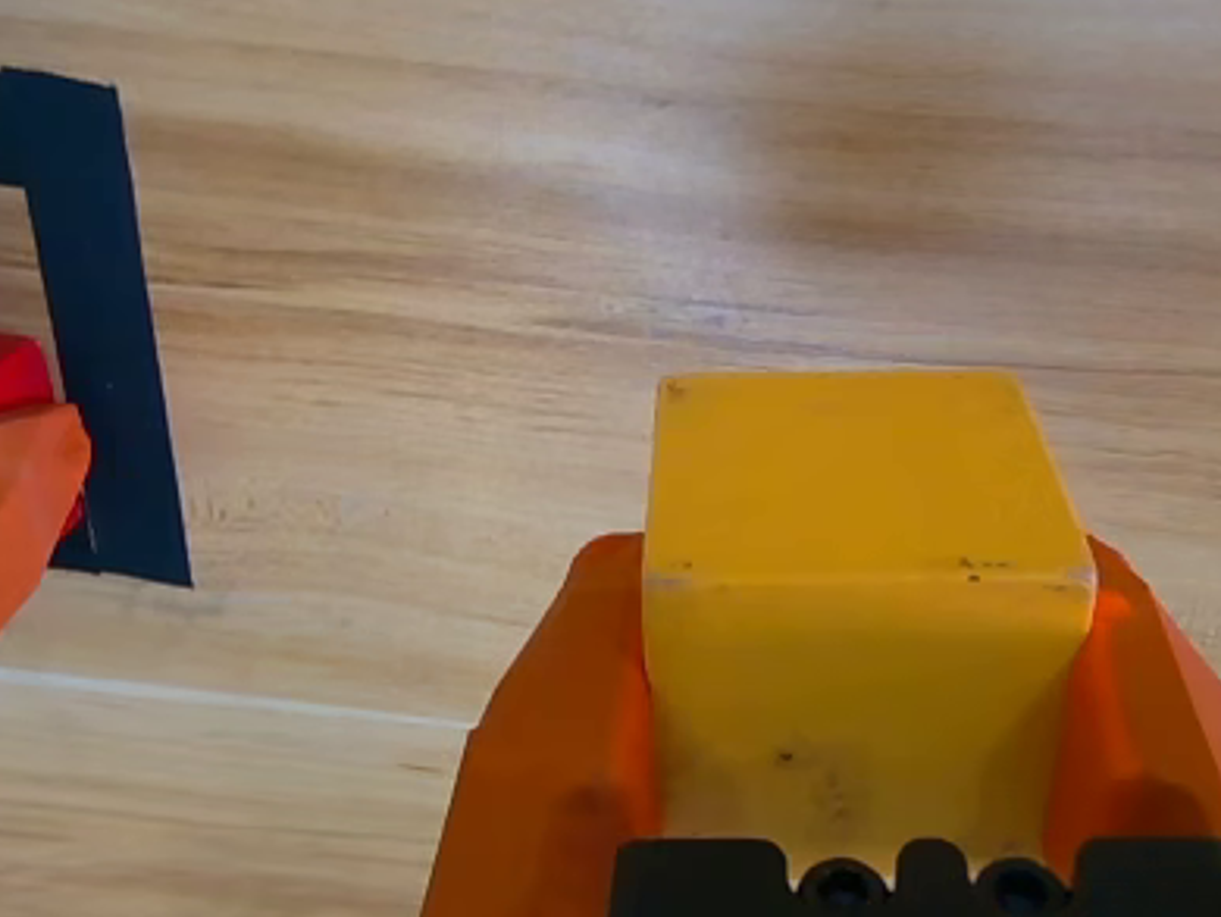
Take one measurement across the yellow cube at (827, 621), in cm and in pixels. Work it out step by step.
True size ≈ 4.2 cm
Edges: (646, 621), (1087, 621)
Size in the image = 1087 - 646 = 441 px
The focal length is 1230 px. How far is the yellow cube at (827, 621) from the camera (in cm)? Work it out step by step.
Depth = focal length × true size / size in the image = 1230 × 4.2 / 441 = 11.7 cm
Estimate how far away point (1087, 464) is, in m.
0.233
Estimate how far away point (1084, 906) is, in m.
0.078
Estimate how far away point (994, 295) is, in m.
0.218
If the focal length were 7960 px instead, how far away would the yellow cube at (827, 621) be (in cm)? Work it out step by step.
Depth = focal length × true size / size in the image = 7960 × 4.2 / 441 = 75.8 cm
